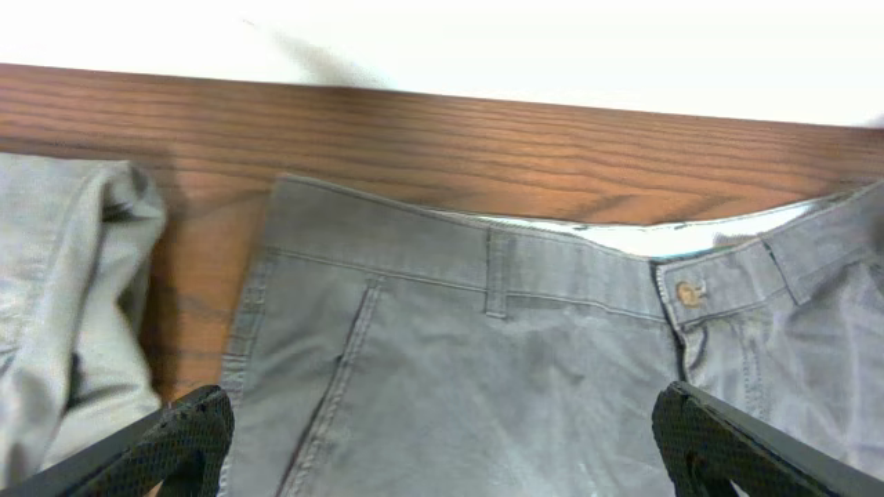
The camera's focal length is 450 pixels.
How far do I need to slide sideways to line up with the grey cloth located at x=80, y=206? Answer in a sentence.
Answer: In the left-right direction, the grey cloth located at x=80, y=206 is displaced from the claw by 13.4 cm to the left.
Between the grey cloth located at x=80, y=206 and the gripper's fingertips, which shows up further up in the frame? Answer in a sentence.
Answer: The grey cloth located at x=80, y=206 is further up in the frame.
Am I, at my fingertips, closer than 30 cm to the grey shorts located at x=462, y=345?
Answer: yes
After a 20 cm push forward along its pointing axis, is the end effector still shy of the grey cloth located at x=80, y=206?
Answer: no
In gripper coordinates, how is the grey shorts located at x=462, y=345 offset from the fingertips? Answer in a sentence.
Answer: Measured from the fingertips in the gripper frame, the grey shorts located at x=462, y=345 lies 0.9 cm to the right, 7.7 cm down and 11.9 cm forward.
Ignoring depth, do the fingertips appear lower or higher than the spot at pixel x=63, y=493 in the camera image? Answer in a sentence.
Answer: The fingertips are higher in the camera image.
